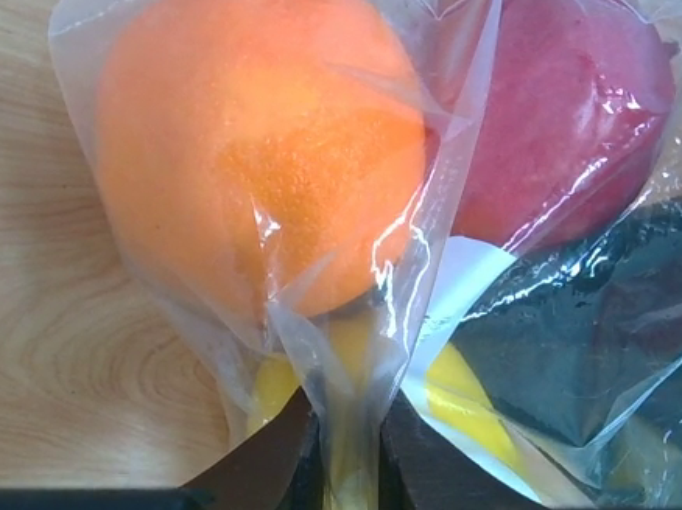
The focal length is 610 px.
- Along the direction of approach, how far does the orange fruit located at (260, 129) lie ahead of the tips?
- approximately 2.2 cm
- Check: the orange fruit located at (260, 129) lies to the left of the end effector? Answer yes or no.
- yes
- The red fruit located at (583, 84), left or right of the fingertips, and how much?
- 6.0 cm to the right
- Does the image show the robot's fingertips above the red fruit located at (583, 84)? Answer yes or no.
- no
